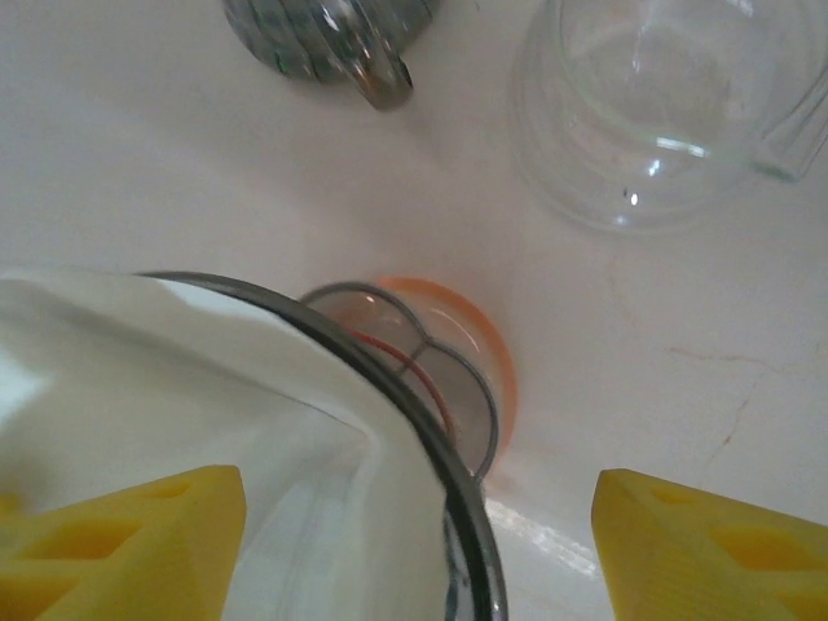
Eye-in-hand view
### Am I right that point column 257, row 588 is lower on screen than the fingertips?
Yes.

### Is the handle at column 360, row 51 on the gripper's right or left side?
Relative to the end effector, the handle at column 360, row 51 falls on the left.

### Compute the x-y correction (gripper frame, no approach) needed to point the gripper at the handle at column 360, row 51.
Aligning the claw with the handle at column 360, row 51 in the gripper frame takes 1.9cm to the left and 7.4cm up.

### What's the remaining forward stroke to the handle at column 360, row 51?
The approach-axis offset between the TCP and the handle at column 360, row 51 is 11.3cm.

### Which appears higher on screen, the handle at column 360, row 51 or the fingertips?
The handle at column 360, row 51 is higher in the 2D image.

